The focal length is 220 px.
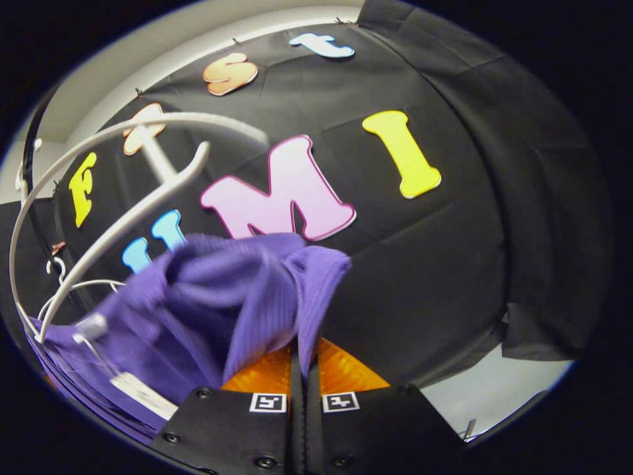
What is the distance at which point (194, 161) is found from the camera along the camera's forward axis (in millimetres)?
484

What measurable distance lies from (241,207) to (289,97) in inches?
15.81

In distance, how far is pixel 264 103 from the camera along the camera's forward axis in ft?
1.605

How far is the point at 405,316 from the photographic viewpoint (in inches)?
23.05

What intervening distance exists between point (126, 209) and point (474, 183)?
1.171 meters

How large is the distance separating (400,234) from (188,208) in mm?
583

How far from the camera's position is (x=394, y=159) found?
0.523 meters

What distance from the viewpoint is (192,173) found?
486mm

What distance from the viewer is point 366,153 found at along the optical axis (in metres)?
0.516

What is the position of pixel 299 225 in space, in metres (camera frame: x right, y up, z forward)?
(-0.041, 0.032, 0.514)

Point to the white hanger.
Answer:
[142, 177]

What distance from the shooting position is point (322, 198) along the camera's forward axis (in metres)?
0.512

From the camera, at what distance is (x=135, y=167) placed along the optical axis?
1.547 ft

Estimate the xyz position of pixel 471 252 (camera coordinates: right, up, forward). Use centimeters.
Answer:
(53.2, -5.2, 57.8)

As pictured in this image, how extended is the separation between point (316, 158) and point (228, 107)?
340 millimetres

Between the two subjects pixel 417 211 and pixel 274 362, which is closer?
pixel 274 362

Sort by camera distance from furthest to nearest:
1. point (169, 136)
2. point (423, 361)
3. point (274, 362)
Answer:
point (423, 361), point (169, 136), point (274, 362)

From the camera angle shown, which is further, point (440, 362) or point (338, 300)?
point (440, 362)
